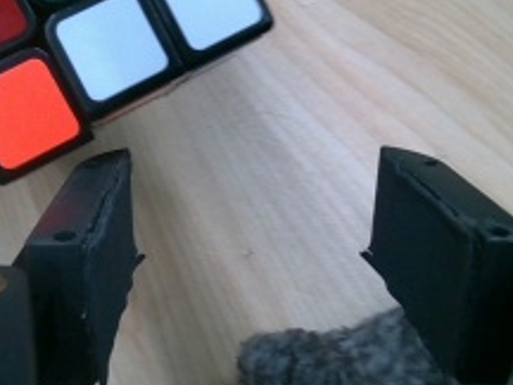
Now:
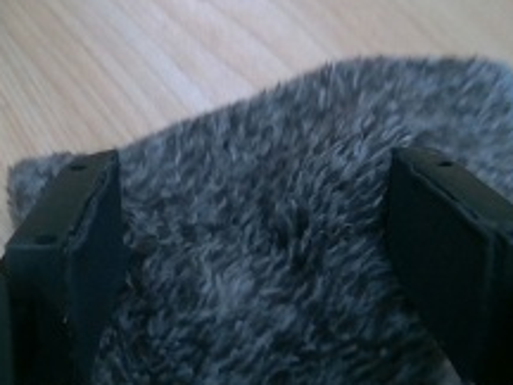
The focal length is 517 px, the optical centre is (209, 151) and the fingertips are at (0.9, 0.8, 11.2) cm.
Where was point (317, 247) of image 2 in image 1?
out of view
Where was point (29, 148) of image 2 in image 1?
[274, 304]
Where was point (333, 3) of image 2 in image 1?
out of view
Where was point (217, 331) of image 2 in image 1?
out of view
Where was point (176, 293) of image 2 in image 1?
out of view
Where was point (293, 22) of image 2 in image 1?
out of view
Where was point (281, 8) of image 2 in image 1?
out of view
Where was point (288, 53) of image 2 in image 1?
out of view
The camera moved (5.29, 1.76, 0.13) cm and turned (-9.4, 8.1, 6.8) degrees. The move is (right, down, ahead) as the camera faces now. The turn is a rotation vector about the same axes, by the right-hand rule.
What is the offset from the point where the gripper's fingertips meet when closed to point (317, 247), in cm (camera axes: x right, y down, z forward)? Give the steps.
In image 1: out of view, so can't triangulate
Depth ≈ 10.7 cm
Right of the camera = (x - centre x) * depth / focal length = (317 - 209) * 10.7 / 517 = 2.2 cm
Down from the camera = (y - centre y) * depth / focal length = (247 - 151) * 10.7 / 517 = 2.0 cm
Offset = (right, down, depth) - fingertips = (2.2, 2.0, 10.7) - (0.9, 0.8, 11.2) = (1.3, 1.2, -0.5) cm
Would the fingertips close on that exact spot? yes
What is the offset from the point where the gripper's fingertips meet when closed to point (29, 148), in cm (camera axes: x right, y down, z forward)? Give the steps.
In image 1: (274, 304)
Lens distortion: small
Corrected for the turn = (274, 304) rotated by (9.4, -8.1, -6.8) degrees = (212, 210)
Shift in x = 212 - 29 = 183 px
Pixels from centre = 212 - 209 = 3 px
Depth = (focal length * move right - pixels from centre * move ahead) / shift = (517 * 5.29 - 3 * 0.13) / 183 = (2734.93 - 0.39) / 183 = 2734.54 / 183 = 14.9 cm
Right of the camera = (x - centre x) * depth / focal length = (29 - 209) * 14.9 / 517 = -5.2 cm
Down from the camera = (y - centre y) * depth / focal length = (148 - 151) * 14.9 / 517 = -0.1 cm
Offset = (right, down, depth) - fingertips = (-5.2, -0.1, 14.9) - (0.9, 0.8, 11.2) = (-6.1, -0.9, 3.7) cm
Would the fingertips close on that exact spot? no
